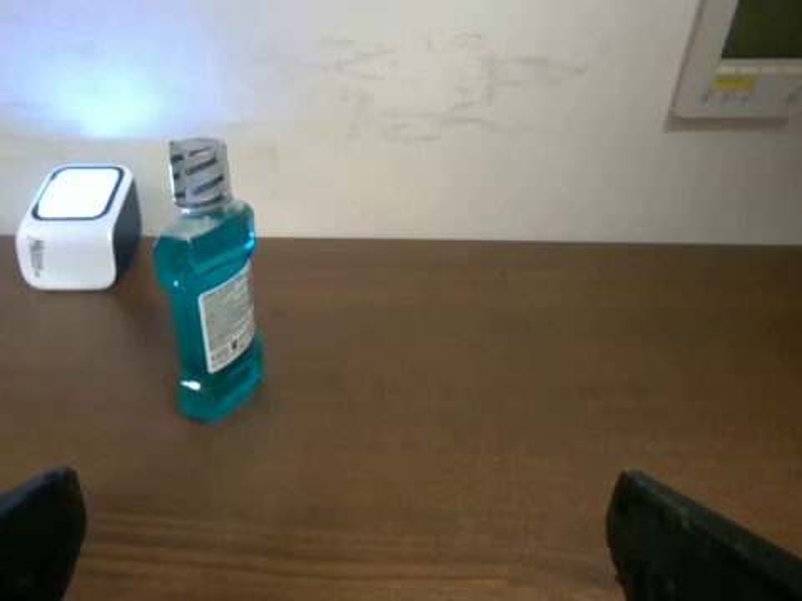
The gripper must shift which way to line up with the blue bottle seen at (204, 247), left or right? Left
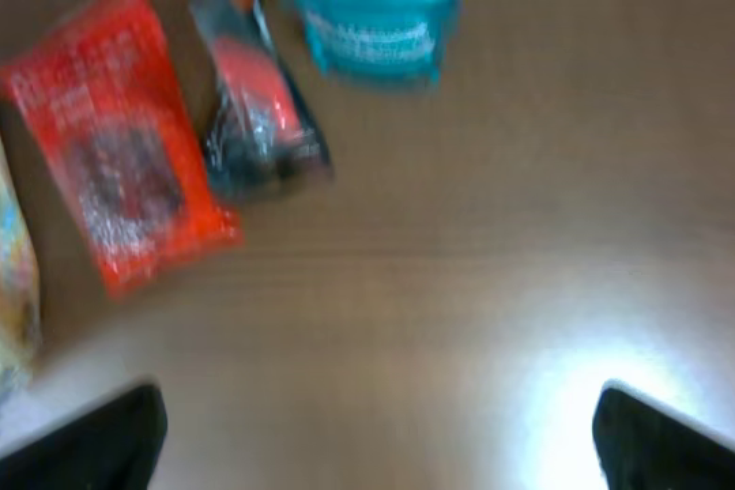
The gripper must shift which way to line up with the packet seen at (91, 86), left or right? Left
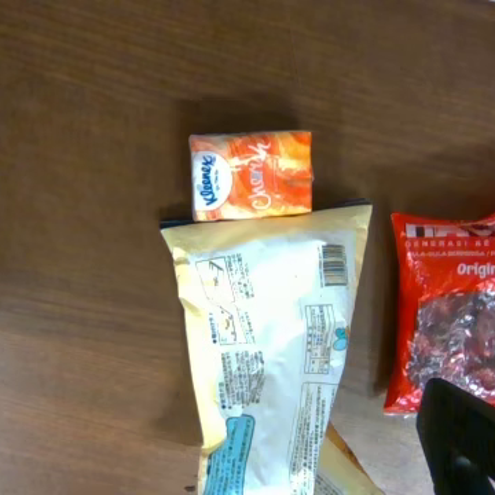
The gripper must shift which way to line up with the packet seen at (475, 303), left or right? Right
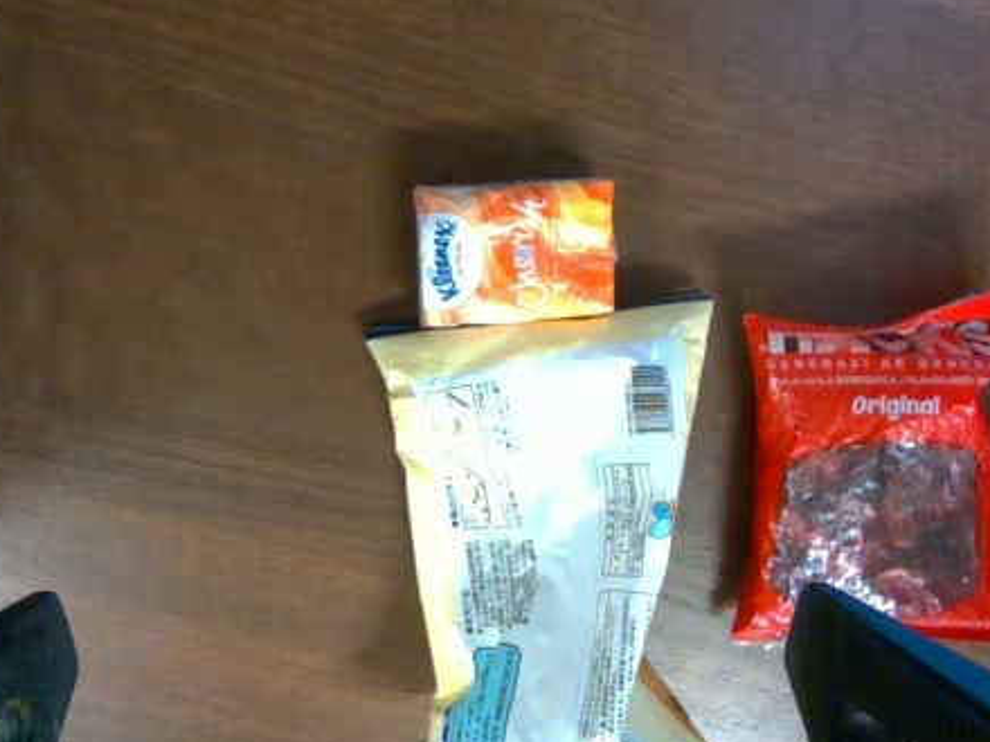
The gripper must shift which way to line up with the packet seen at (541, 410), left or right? Right
